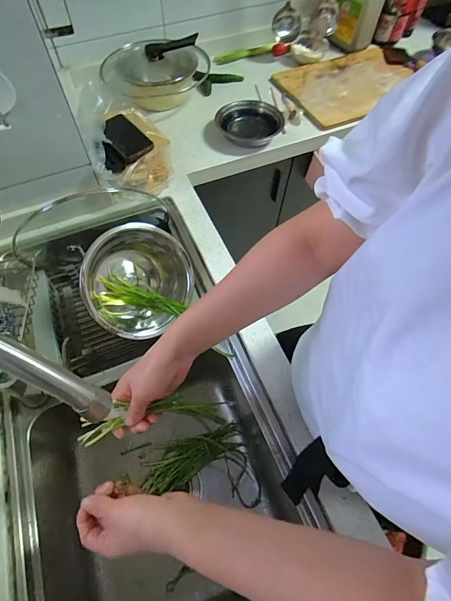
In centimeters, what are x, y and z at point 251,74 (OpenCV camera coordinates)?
(8.5, -75.5, 106.6)

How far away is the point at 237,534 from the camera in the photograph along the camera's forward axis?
0.327m

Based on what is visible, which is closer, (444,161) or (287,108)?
(444,161)

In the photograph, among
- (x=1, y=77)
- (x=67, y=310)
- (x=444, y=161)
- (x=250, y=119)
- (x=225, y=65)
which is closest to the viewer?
(x=444, y=161)

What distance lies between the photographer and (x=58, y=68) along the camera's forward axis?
37.35 inches

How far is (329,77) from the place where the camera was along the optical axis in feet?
3.381

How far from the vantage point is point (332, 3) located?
99.7 cm

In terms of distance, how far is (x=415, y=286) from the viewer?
0.243 metres

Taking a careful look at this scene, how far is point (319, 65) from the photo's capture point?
1063 mm

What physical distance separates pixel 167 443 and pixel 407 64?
1341 millimetres

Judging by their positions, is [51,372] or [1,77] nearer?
[51,372]

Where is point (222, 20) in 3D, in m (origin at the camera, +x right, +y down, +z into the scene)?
(-0.013, -0.934, 1.046)

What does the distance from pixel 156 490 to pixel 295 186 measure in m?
0.936

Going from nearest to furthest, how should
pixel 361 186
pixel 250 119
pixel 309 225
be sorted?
pixel 361 186
pixel 309 225
pixel 250 119

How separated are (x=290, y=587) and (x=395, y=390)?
186 mm

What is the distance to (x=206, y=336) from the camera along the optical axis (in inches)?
15.71

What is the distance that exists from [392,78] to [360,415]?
1.173m

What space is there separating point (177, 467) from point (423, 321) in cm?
63.1

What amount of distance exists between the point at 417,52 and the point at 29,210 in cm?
137.6

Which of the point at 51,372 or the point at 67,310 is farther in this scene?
the point at 67,310

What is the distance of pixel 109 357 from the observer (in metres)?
0.695

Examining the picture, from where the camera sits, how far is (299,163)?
100.9cm

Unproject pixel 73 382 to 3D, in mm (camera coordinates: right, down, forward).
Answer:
(-134, 70, 291)
